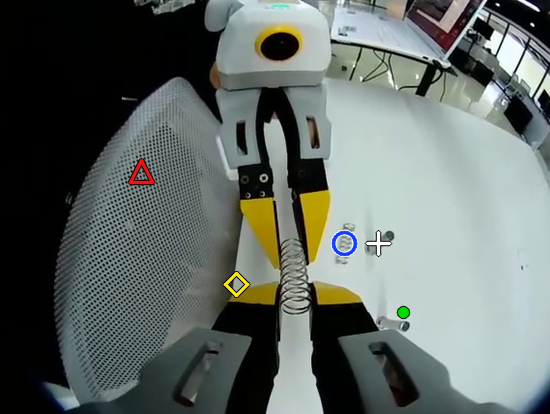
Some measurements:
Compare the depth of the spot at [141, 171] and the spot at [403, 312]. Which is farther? the spot at [403, 312]
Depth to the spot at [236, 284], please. 23.6 cm
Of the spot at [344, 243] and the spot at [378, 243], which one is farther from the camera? the spot at [344, 243]
